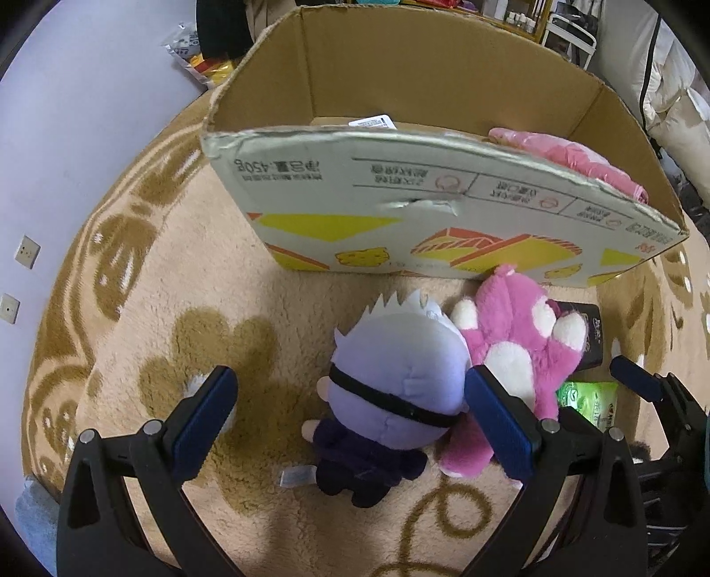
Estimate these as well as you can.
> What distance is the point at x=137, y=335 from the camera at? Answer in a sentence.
The distance from the camera to the point at x=137, y=335 is 148 mm.
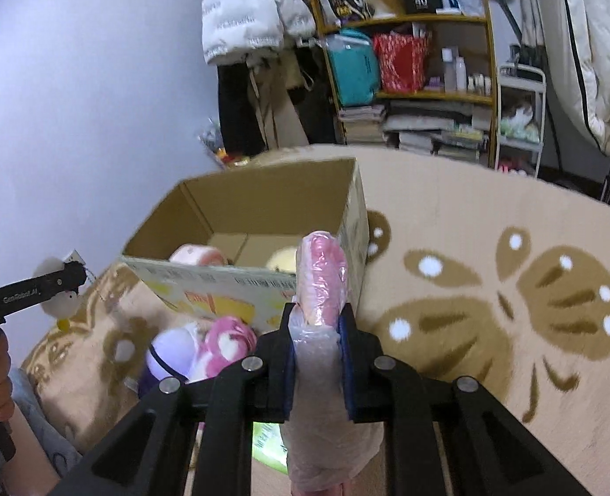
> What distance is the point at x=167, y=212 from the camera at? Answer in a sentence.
The distance from the camera to the point at x=167, y=212 is 323 mm.
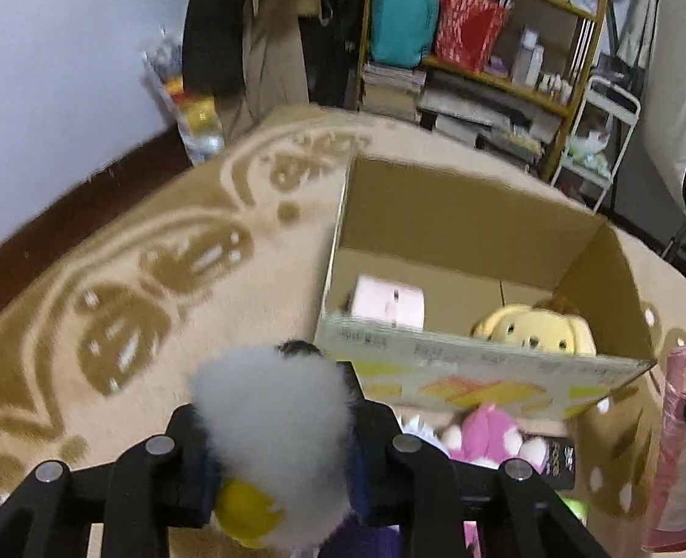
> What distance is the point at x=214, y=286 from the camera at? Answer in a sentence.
The distance from the camera to the point at x=214, y=286 is 316 mm.
